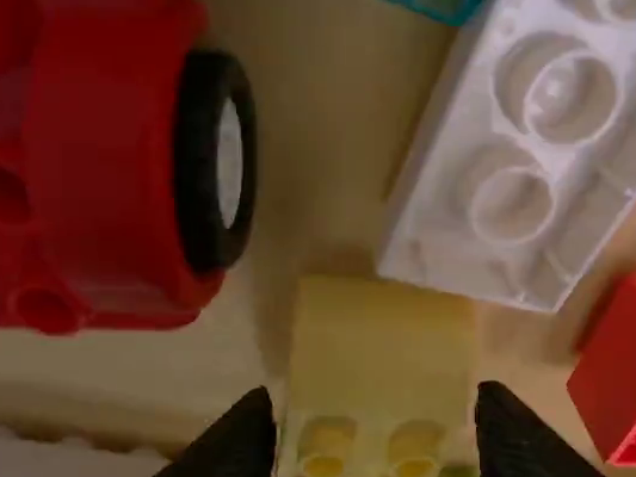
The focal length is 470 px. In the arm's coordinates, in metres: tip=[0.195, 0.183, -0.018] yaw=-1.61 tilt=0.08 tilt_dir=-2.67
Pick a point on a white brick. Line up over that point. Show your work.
White brick: pixel (449, 237)
Spot straight below the gripper: (377, 409)
Gap right in the picture ~ 0.011 m
Gap up in the picture ~ 0.040 m
Picture right, in the arm's axes = (cos(yaw), sin(yaw)) = (cos(-1.61), sin(-1.61)) = (-0.039, -0.999)
Picture up, in the arm's axes = (-sin(yaw), cos(yaw)) = (0.999, -0.039)
Move = gap right * picture right + gap up * picture up = 0.011 * (-0.039, -0.999) + 0.040 * (0.999, -0.039) = (0.040, -0.013) m
New position = tip + move = (0.195, 0.183) + (0.040, -0.013) = (0.235, 0.170) m
Length of the move = sqrt(0.040**2 + (-0.013)**2) = 0.042 m
Lined up before moving (within 0.02 m)? 0.042 >= 0.02, so no
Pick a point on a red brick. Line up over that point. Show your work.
Red brick: pixel (628, 357)
Spot straight below the gripper: (377, 409)
Gap right in the picture ~ 0.046 m
Gap up in the picture ~ 0.016 m
Picture right, in the arm's axes = (cos(yaw), sin(yaw)) = (cos(-1.61), sin(-1.61)) = (-0.039, -0.999)
Picture up, in the arm's axes = (-sin(yaw), cos(yaw)) = (0.999, -0.039)
Move = gap right * picture right + gap up * picture up = 0.046 * (-0.039, -0.999) + 0.016 * (0.999, -0.039) = (0.014, -0.047) m
New position = tip + move = (0.195, 0.183) + (0.014, -0.047) = (0.209, 0.136) m
Length of the move = sqrt(0.014**2 + (-0.047)**2) = 0.049 m
Lined up before moving (within 0.02 m)? 0.049 >= 0.02, so no
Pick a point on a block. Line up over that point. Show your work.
Block: pixel (383, 357)
Spot straight below the gripper: (377, 409)
Gap right in the picture ~ 0.001 m
Gap up in the picture ~ 0.021 m
Picture right, in the arm's axes = (cos(yaw), sin(yaw)) = (cos(-1.61), sin(-1.61)) = (-0.039, -0.999)
Picture up, in the arm's axes = (-sin(yaw), cos(yaw)) = (0.999, -0.039)
Move = gap right * picture right + gap up * picture up = 0.001 * (-0.039, -0.999) + 0.021 * (0.999, -0.039) = (0.021, -0.002) m
New position = tip + move = (0.195, 0.183) + (0.021, -0.002) = (0.216, 0.181) m
Length of the move = sqrt(0.021**2 + (-0.002)**2) = 0.021 m
Lined up before moving (within 0.02 m)? 0.021 >= 0.02, so no
